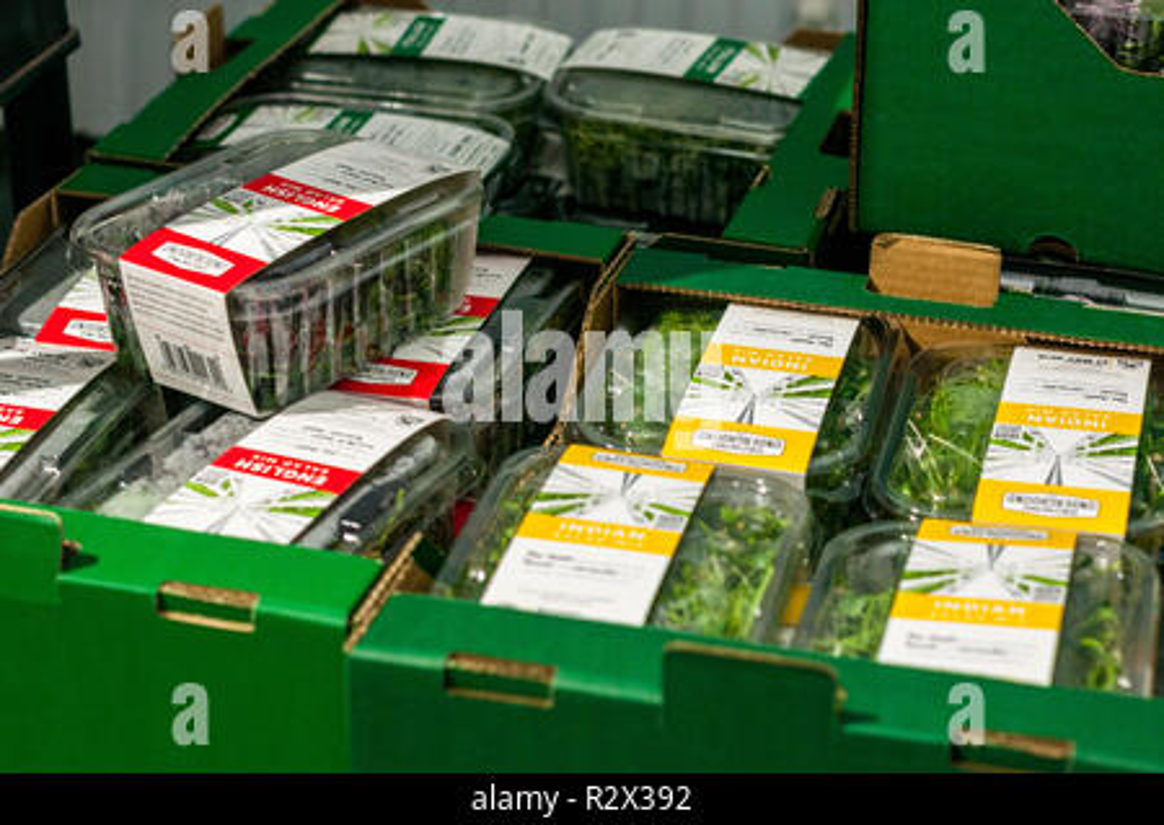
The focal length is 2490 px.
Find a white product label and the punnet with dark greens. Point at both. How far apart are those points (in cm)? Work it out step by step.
White product label: pixel (241, 252), depth ≈ 103.1 cm
Punnet with dark greens: pixel (280, 262), depth ≈ 103.3 cm
Gap across the image ≈ 1.6 cm
Depth gap = 103.3 - 103.1 = 0.2 cm
Distance = sqrt(gap across the image^2 + depth gap^2) = sqrt(1.6^2 + 0.2^2) = 1.6 cm
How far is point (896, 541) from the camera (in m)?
0.98
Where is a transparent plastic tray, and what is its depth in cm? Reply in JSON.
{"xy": [342, 526], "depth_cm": 98.5}
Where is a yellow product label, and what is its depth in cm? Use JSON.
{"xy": [1064, 443], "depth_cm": 101.8}
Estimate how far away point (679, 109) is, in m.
1.34
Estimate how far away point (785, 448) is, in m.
1.02
